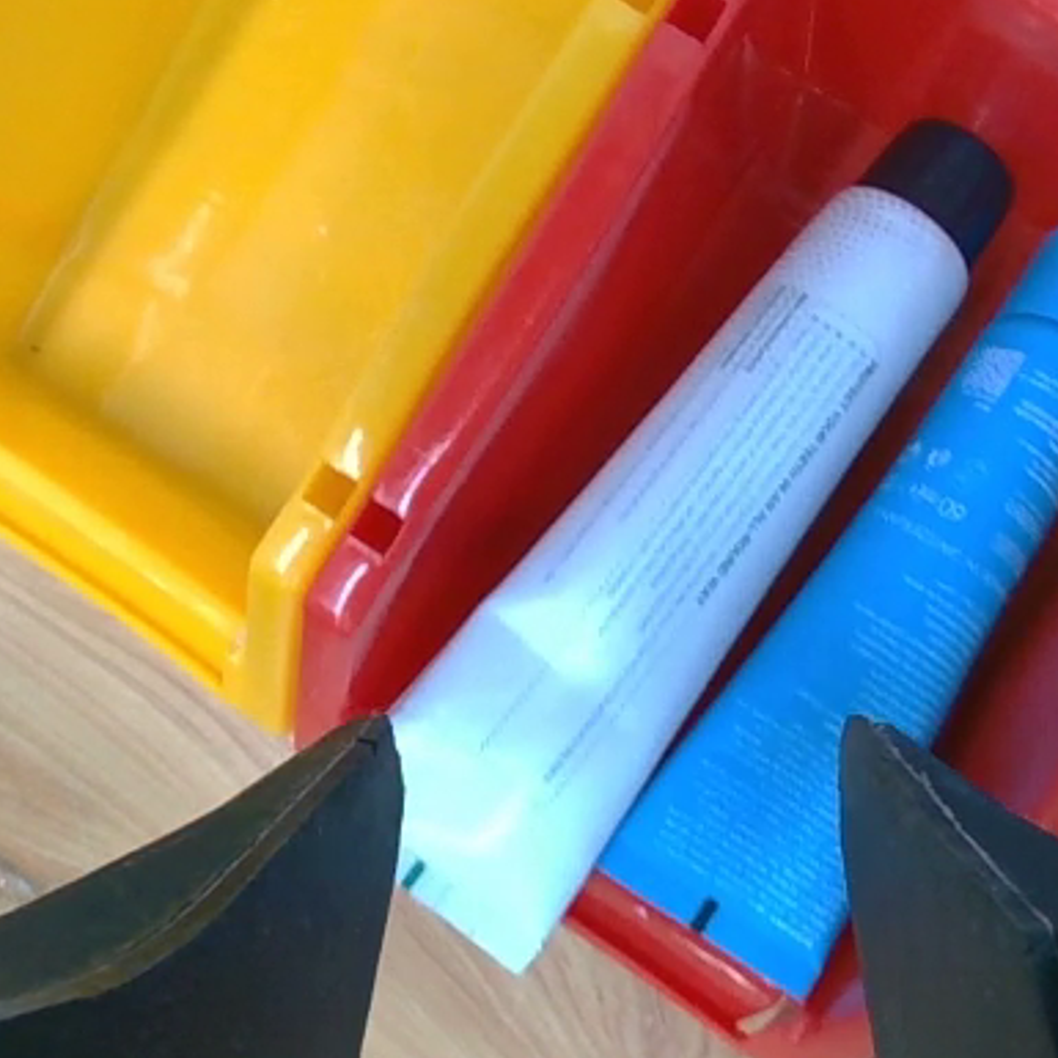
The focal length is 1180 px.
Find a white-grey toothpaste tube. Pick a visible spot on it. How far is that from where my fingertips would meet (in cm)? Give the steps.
Where the fingertips would meet: at (573, 752), depth ≈ 14.9 cm
White-grey toothpaste tube: at (539, 718), depth ≈ 20.8 cm
Forward = object depth − fingertip depth = 20.8 − 14.9 = 5.9 cm
Right of the fingertips ≈ -0.8 cm
Down from the fingertips ≈ 0.1 cm
Total distance = √(forward² + right² + down²) = √(5.9² + (-0.8)² + 0.1²) = 6.0 cm
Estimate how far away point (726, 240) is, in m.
0.245
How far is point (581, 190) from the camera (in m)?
0.176
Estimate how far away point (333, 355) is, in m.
0.258
